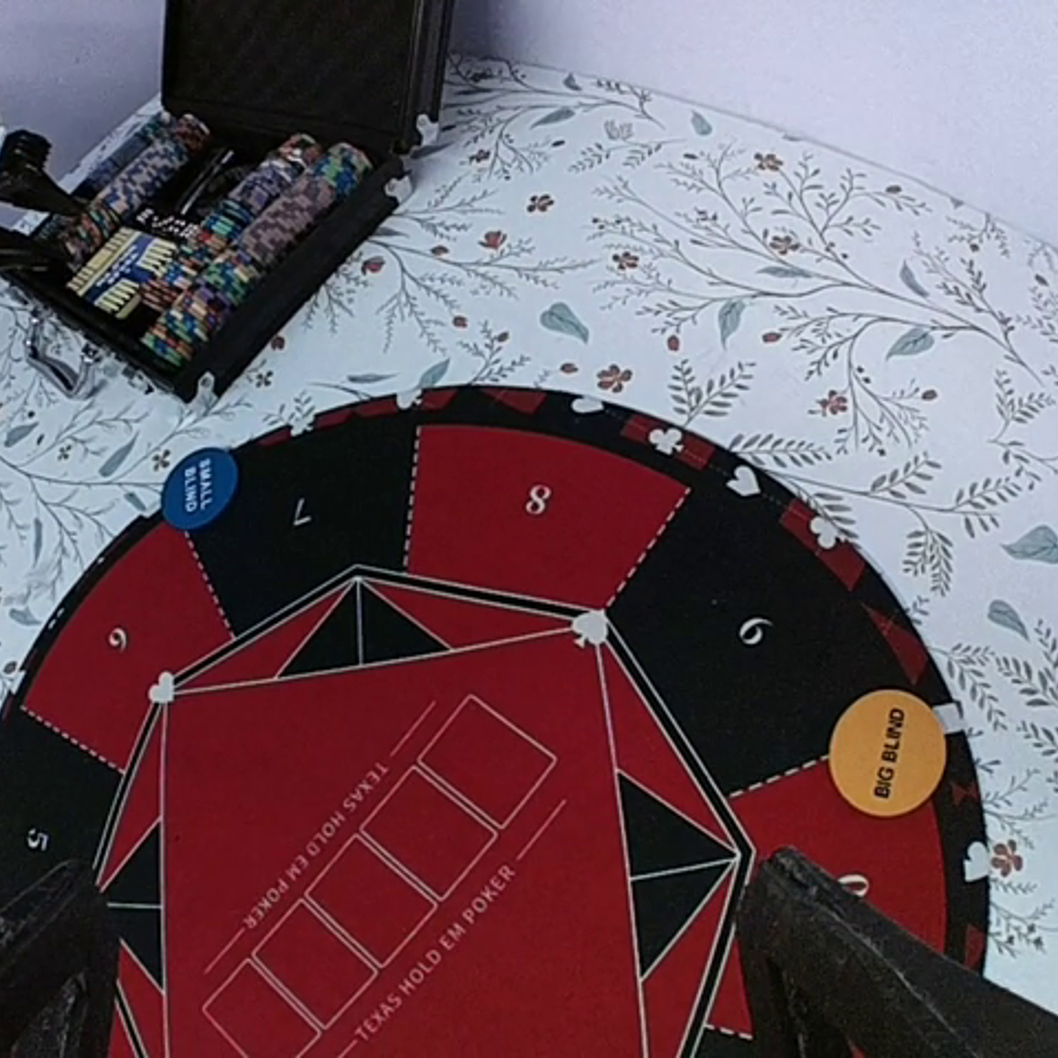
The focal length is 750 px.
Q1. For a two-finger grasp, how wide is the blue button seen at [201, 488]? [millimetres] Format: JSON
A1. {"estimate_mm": 50}

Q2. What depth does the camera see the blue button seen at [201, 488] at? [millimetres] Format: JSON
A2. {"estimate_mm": 394}

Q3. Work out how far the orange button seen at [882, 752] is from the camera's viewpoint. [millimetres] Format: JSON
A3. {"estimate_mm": 240}

